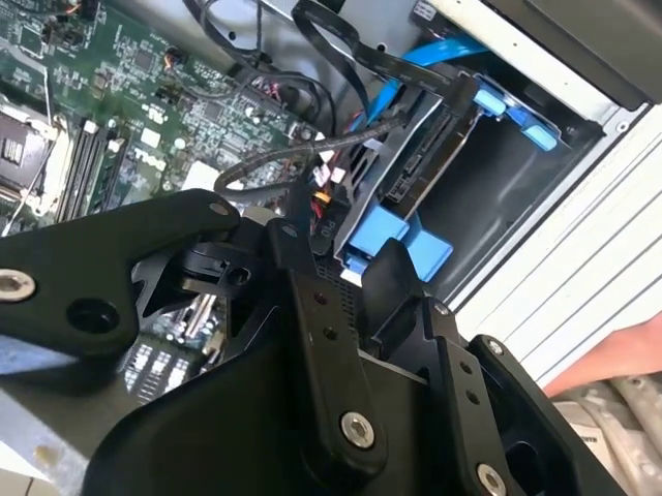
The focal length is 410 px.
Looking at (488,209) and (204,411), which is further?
(488,209)

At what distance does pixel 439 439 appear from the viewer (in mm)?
78

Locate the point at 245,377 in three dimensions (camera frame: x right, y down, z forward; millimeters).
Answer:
(-15, 24, 73)

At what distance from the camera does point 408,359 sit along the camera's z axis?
109 millimetres

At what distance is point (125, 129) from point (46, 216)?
120 mm

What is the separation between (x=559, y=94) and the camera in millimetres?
167

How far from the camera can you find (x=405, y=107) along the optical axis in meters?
0.224

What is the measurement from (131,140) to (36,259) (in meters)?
0.300

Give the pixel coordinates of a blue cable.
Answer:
(434, 53)

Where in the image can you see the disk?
(385, 236)

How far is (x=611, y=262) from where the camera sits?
0.396 metres

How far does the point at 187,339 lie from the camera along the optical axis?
0.428 metres

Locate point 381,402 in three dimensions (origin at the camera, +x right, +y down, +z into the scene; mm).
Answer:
(11, 32, 83)

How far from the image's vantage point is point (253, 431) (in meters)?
0.065

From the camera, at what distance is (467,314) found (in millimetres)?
436

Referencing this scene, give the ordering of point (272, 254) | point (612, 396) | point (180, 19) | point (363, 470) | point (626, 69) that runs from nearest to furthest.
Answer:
point (363, 470)
point (272, 254)
point (626, 69)
point (180, 19)
point (612, 396)

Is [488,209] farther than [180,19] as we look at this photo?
No

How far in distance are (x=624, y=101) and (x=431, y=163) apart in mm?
82

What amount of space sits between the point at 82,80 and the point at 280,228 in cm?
28.9
